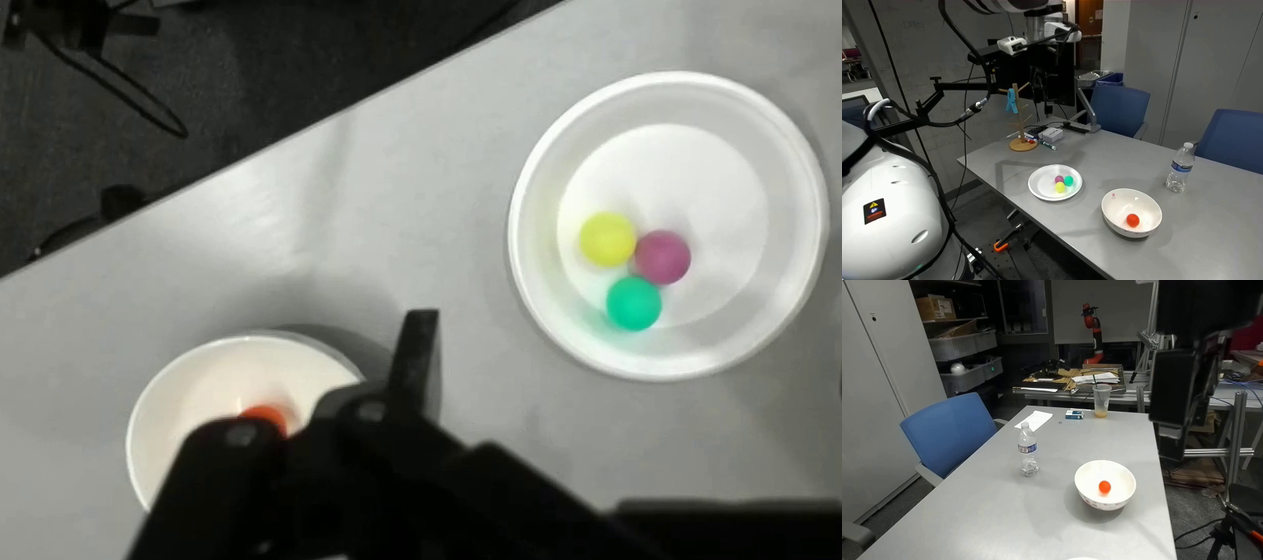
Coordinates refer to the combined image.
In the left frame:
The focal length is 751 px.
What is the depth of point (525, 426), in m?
0.586
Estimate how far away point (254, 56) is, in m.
1.255
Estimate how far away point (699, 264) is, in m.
0.551
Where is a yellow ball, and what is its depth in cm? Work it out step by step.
Position in the image: (609, 239)
Opposite edges: (608, 211), (608, 268)
Apparent size = 268 − 211 = 57 px
Real size ≈ 3.9 cm
Depth = focal length × real size ÷ apparent size = 751 × 3.9 ÷ 57 = 51.4 cm
